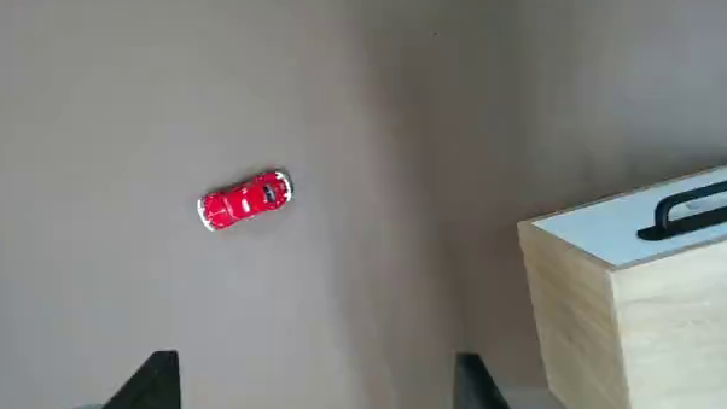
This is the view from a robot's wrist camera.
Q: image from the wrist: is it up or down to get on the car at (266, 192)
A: up
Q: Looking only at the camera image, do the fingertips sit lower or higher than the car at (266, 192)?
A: lower
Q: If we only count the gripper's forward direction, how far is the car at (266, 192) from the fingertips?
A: approx. 42.7 cm
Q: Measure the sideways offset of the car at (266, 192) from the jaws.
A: left by 9.6 cm
